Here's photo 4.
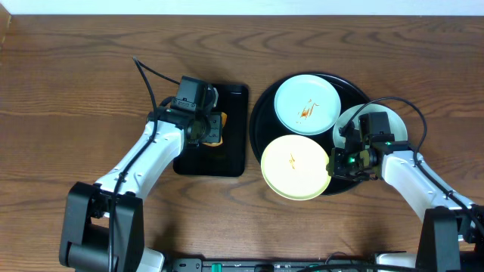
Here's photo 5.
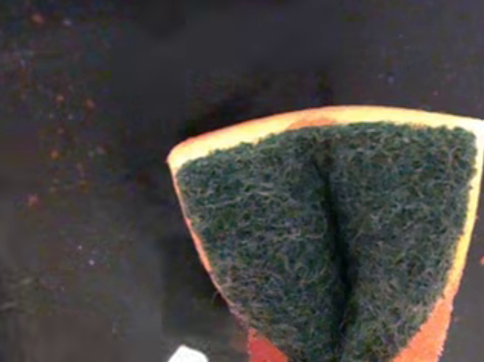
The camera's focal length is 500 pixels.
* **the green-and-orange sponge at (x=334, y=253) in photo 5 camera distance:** 0.07 m.
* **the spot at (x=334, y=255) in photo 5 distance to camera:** 0.07 m.
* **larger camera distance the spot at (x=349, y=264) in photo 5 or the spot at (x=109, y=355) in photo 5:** The spot at (x=109, y=355) in photo 5.
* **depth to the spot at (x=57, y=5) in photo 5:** 0.15 m.
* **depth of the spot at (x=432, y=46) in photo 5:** 0.15 m.
